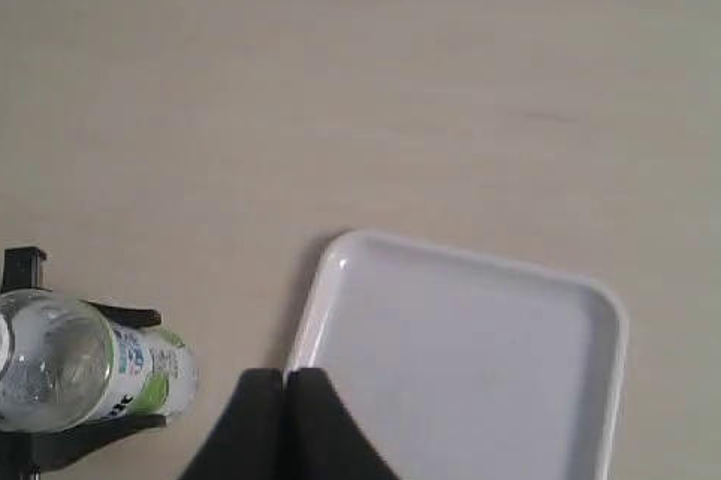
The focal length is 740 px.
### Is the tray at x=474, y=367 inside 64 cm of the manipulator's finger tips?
Yes.

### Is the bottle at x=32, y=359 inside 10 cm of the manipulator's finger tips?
No.

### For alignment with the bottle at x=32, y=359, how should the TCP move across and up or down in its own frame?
10.5 cm to the left, 9.5 cm down.

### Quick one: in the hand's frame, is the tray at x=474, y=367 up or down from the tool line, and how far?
17.8 cm down.

